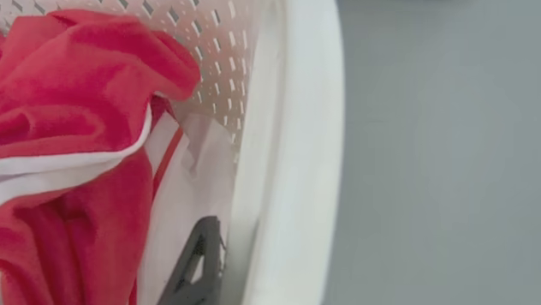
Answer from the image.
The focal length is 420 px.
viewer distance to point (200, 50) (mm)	177
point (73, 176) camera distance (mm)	127
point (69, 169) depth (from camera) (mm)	126
